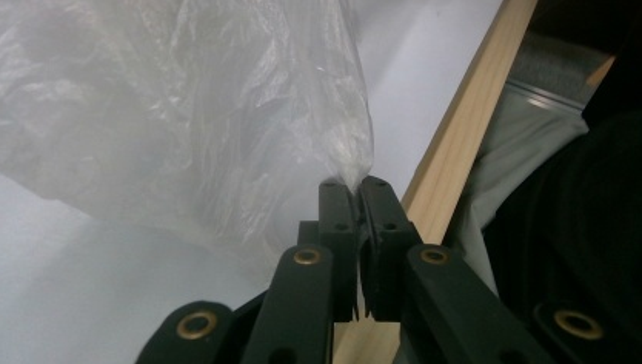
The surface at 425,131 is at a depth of 185 mm.
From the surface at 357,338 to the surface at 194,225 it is 80 mm.
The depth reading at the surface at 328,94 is 122 mm.
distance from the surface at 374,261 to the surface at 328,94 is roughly 67 mm
